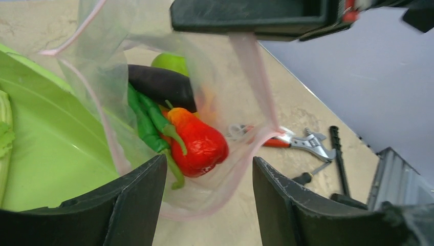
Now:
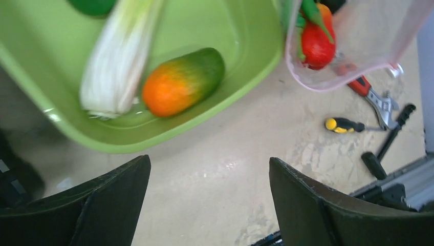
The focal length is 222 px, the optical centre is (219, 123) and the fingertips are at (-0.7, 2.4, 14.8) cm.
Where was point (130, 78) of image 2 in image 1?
out of view
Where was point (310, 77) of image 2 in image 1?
[207, 187]
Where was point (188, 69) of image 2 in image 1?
out of view
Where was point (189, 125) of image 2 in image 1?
out of view
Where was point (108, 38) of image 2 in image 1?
out of view
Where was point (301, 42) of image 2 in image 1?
[174, 161]
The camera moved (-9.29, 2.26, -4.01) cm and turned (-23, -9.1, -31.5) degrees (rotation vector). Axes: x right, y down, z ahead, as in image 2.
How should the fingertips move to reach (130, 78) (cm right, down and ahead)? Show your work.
Match in image 1: out of view, so can't triangulate
Depth by eye ~ 24.6 cm
Right of the camera = (x - centre x) * depth / focal length = (130 - 219) * 24.6 / 222 = -9.9 cm
Down from the camera = (y - centre y) * depth / focal length = (78 - 123) * 24.6 / 222 = -5.0 cm
From the fingertips = (right, down, depth) - fingertips = (-9.9, -5.0, 24.6) - (-0.7, 2.4, 14.8) = (-9.2, -7.4, 9.8) cm
Would the fingertips close on that exact spot? no
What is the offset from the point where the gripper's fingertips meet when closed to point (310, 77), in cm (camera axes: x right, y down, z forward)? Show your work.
Match in image 1: (207, 187)
Lens distortion: small
Without the rotation = (207, 187) rotated by (23, 9.1, 31.5) degrees = (234, 94)
Disparity in x = 234 - 310 = -76 px
Pixels from centre = 234 - 219 = 15 px
Depth = (focal length * move right - pixels from centre * move ahead) / disparity = (222 * (-9.29) - 15 * (-4.01)) / (-76) = (-2062.38 - (-60.15)) / (-76) = -2002.23 / (-76) = 26.3 cm
Right of the camera = (x - centre x) * depth / focal length = (310 - 219) * 26.3 / 222 = 10.8 cm
Down from the camera = (y - centre y) * depth / focal length = (77 - 123) * 26.3 / 222 = -5.4 cm
From the fingertips = (right, down, depth) - fingertips = (10.8, -5.4, 26.3) - (-0.7, 2.4, 14.8) = (11.5, -7.8, 11.5) cm
Would the fingertips close on that exact spot? no
